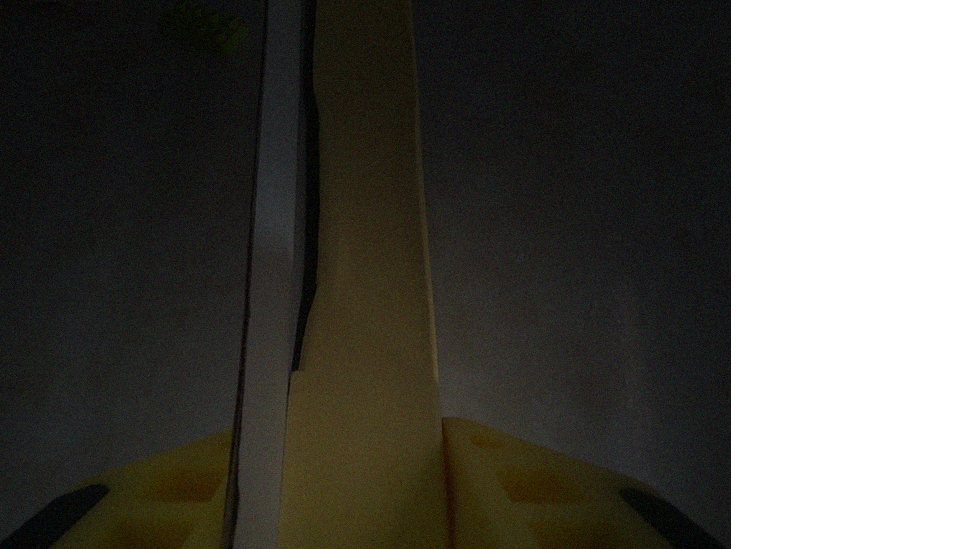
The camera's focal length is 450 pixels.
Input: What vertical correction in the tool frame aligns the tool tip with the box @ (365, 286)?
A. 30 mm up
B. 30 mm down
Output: A
